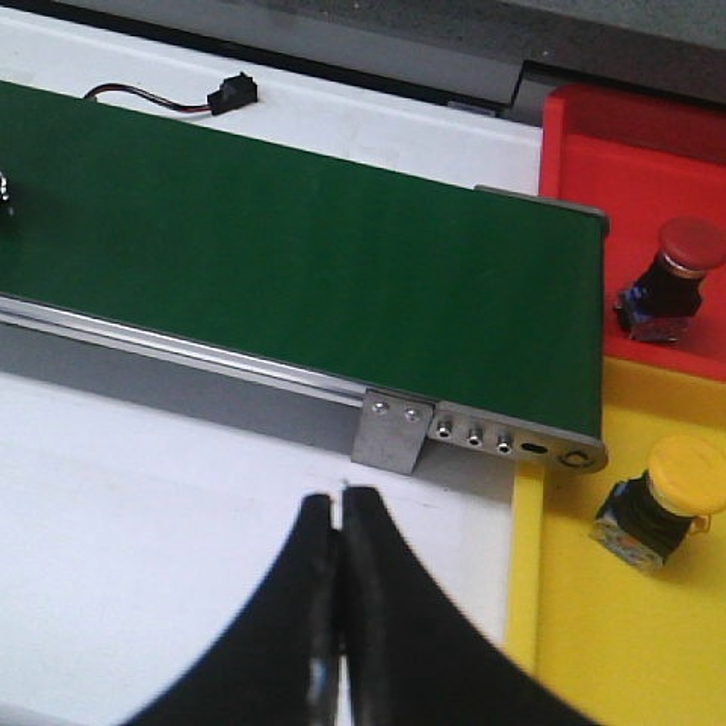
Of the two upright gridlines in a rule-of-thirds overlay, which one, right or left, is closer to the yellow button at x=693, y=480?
right
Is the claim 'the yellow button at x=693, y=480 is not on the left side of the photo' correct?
yes
